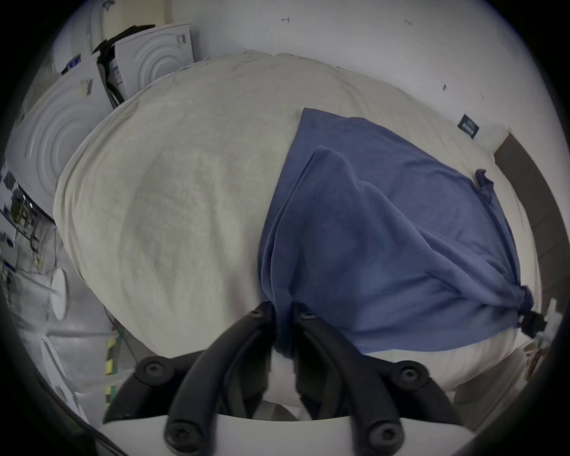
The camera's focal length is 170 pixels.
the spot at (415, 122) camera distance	29.7 cm
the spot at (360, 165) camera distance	19.3 cm
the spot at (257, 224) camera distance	16.5 cm
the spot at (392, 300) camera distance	14.0 cm
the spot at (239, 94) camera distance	26.9 cm
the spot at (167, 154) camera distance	19.5 cm
